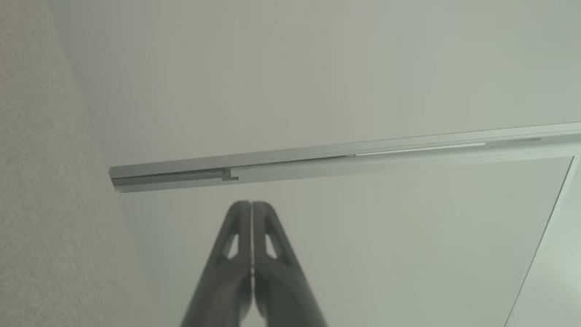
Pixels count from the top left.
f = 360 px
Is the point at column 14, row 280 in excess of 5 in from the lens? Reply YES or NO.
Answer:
YES
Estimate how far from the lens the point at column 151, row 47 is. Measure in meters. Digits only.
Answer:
0.583
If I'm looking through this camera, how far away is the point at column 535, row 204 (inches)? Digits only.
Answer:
30.9
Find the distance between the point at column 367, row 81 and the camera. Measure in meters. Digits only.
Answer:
0.651
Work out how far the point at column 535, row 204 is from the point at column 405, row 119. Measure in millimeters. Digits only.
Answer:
351
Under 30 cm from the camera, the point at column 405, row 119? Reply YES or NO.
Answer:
NO
